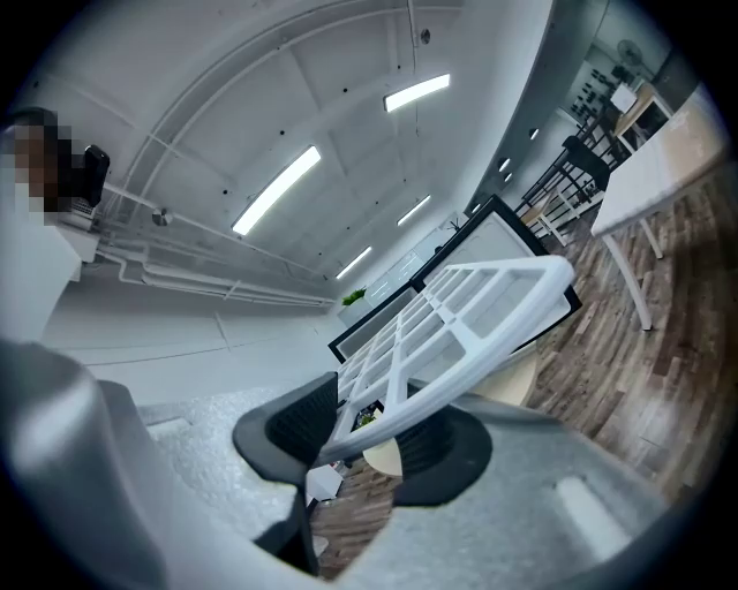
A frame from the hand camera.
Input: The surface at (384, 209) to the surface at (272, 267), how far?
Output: Straight-line distance, the surface at (384, 209) to the surface at (272, 267): 3.34m.
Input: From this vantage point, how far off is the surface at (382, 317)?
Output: The camera's distance to the surface at (382, 317) comes out to 0.66m.
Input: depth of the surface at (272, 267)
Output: From the viewpoint of this photo, the surface at (272, 267) is 3.55m away.
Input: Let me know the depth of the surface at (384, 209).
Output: The camera is separated from the surface at (384, 209) by 4.66m.
